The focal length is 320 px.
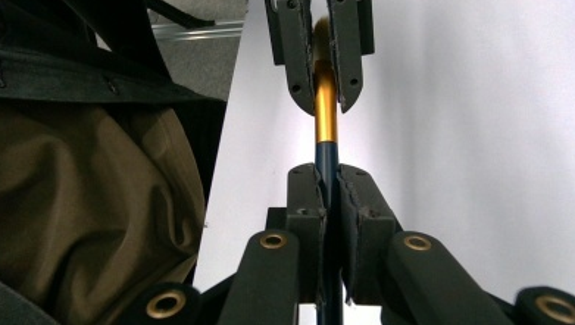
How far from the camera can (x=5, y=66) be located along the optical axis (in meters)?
0.289

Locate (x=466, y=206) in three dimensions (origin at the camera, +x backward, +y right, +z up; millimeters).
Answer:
(-188, 107, -26)

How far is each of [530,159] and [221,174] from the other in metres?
0.202

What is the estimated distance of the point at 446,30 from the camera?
24.8 cm

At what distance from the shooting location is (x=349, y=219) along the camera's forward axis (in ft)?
0.267

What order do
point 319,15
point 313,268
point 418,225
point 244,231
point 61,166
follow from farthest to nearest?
point 61,166 → point 319,15 → point 244,231 → point 418,225 → point 313,268

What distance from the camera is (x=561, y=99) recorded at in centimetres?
20.5

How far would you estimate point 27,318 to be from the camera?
0.240 meters

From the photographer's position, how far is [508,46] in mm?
231

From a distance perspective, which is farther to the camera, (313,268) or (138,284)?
(138,284)

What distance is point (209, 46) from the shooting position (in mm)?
1161

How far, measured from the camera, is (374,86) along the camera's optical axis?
24.0 cm

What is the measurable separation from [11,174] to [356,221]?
0.311 meters

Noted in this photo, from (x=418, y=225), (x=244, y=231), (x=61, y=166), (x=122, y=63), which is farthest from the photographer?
(x=122, y=63)

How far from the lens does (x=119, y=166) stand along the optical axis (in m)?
0.320

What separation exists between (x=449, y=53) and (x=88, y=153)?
0.330 meters

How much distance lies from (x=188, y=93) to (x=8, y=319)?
0.284 m

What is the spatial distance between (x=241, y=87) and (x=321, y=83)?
17.3 centimetres

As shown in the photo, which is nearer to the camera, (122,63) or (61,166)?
(61,166)

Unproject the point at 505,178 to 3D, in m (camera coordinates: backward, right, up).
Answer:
(-0.190, 0.132, -0.010)

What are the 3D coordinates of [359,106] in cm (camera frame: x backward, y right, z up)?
(-23.5, 5.3, 4.1)

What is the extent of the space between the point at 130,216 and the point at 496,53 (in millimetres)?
337

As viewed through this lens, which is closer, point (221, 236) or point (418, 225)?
point (418, 225)
